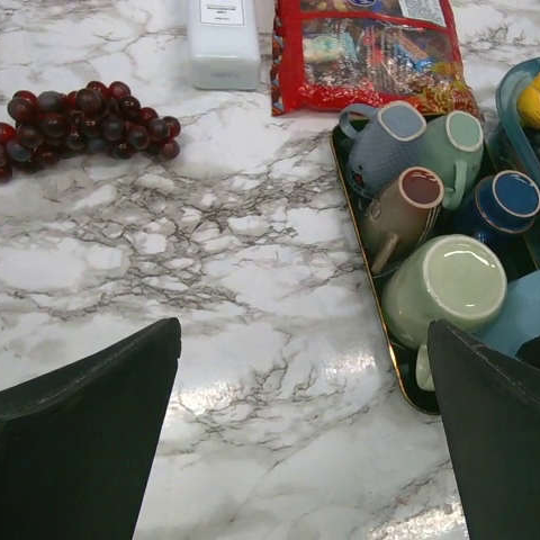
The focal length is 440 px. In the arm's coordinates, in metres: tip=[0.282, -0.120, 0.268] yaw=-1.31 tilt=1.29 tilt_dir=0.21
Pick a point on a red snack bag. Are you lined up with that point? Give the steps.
Red snack bag: at (363, 51)
Going straight down, the gripper lands at: (259, 412)
Offset right in the picture: about 0.092 m
Offset up in the picture: about 0.390 m
Picture right, in the arm's axes = (cos(yaw), sin(yaw)) = (cos(-1.31), sin(-1.31)) = (0.258, -0.966)
Picture up, in the arm's axes = (-sin(yaw), cos(yaw)) = (0.966, 0.258)
Move = offset right * picture right + offset up * picture up = 0.092 * (0.258, -0.966) + 0.390 * (0.966, 0.258) = (0.400, 0.012) m
Target = tip + move = (0.282, -0.120) + (0.400, 0.012) = (0.682, -0.108) m
Distance to move = sqrt(0.400^2 + 0.012^2) = 0.400 m
Lined up (within 0.02 m)? 0.400 >= 0.02, so no
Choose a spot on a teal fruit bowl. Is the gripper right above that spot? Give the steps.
Teal fruit bowl: at (518, 111)
Going straight down, the gripper lands at: (259, 412)
Offset right in the picture: about 0.258 m
Offset up in the picture: about 0.313 m
Picture right, in the arm's axes = (cos(yaw), sin(yaw)) = (cos(-1.31), sin(-1.31)) = (0.258, -0.966)
Picture up, in the arm's axes = (-sin(yaw), cos(yaw)) = (0.966, 0.258)
Move = offset right * picture right + offset up * picture up = 0.258 * (0.258, -0.966) + 0.313 * (0.966, 0.258) = (0.369, -0.168) m
Target = tip + move = (0.282, -0.120) + (0.369, -0.168) = (0.651, -0.288) m
Distance to move = sqrt(0.369^2 + (-0.168)^2) = 0.405 m
Lined up (within 0.02 m)? 0.405 >= 0.02, so no
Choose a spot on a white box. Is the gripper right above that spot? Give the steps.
White box: at (223, 39)
Going straight down, the gripper lands at: (259, 412)
Offset right in the picture: about -0.062 m
Offset up in the picture: about 0.364 m
Picture right, in the arm's axes = (cos(yaw), sin(yaw)) = (cos(-1.31), sin(-1.31)) = (0.258, -0.966)
Picture up, in the arm's axes = (-sin(yaw), cos(yaw)) = (0.966, 0.258)
Move = offset right * picture right + offset up * picture up = -0.062 * (0.258, -0.966) + 0.364 * (0.966, 0.258) = (0.336, 0.154) m
Target = tip + move = (0.282, -0.120) + (0.336, 0.154) = (0.618, 0.034) m
Distance to move = sqrt(0.336^2 + 0.154^2) = 0.370 m
Lined up (within 0.02 m)? 0.370 >= 0.02, so no
